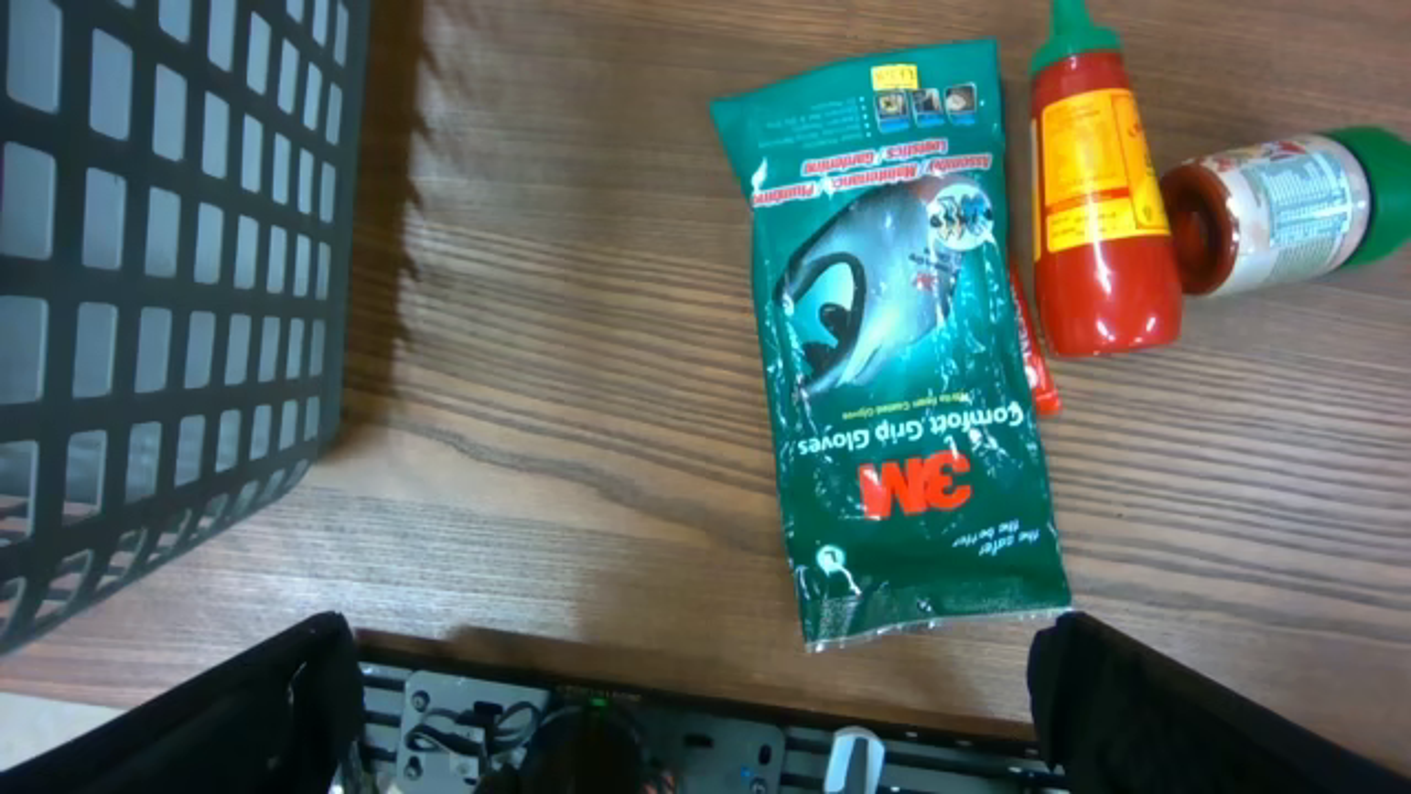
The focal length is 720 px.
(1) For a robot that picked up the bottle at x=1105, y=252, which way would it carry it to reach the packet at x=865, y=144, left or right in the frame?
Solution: Left
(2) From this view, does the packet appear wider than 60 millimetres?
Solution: Yes
